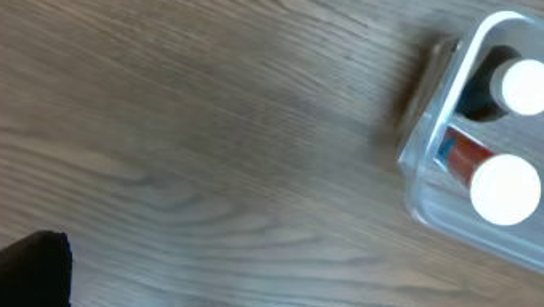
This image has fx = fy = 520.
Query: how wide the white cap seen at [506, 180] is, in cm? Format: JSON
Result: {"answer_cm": 3.4}
